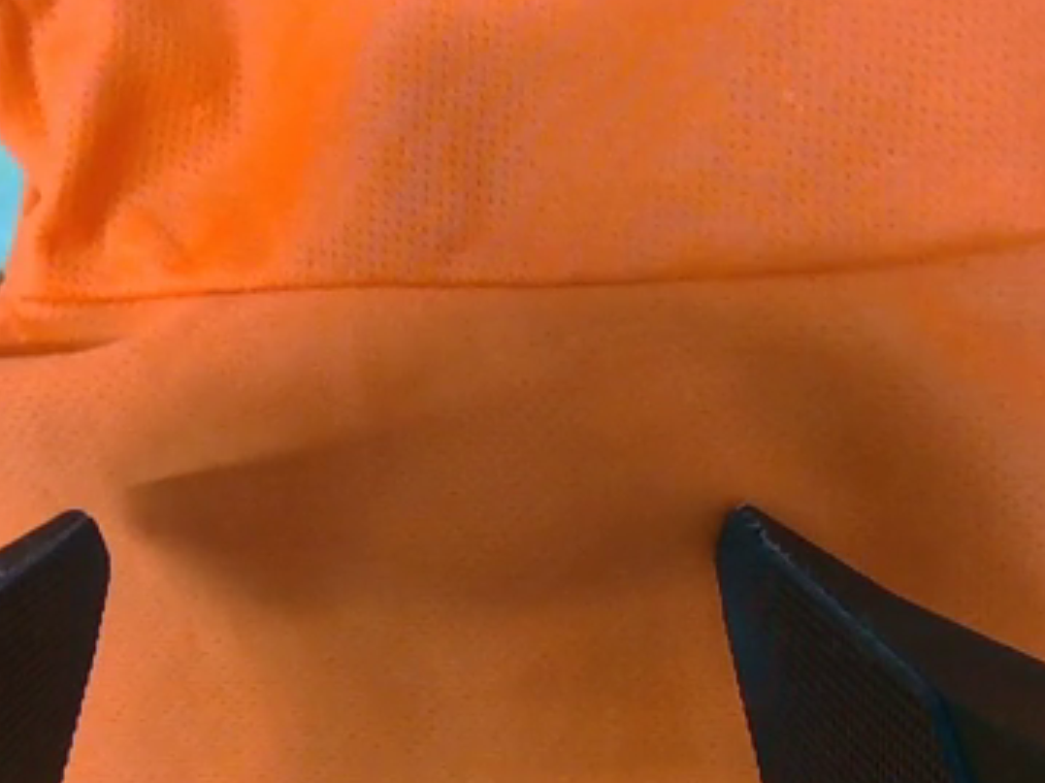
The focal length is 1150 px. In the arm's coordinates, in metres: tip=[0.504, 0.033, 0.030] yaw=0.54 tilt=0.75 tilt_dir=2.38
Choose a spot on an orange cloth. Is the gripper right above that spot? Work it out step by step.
Orange cloth: pixel (580, 117)
Where the gripper would land: (429, 510)
Error right in the picture ≈ 0.022 m
Error up in the picture ≈ 0.054 m
Picture right, in the arm's axes = (cos(yaw), sin(yaw)) = (cos(0.54), sin(0.54)) = (0.858, 0.514)
Picture up, in the arm's axes = (-sin(yaw), cos(yaw)) = (-0.514, 0.858)
Move = error right * picture right + error up * picture up = 0.022 * (0.858, 0.514) + 0.054 * (-0.514, 0.858) = (-0.009, 0.058) m
New position = tip + move = (0.504, 0.033) + (-0.009, 0.058) = (0.495, 0.091) m
Length of the move = sqrt((-0.009)^2 + 0.058^2) = 0.059 m
Lined up (within 0.02 m)? 0.059 >= 0.02, so no
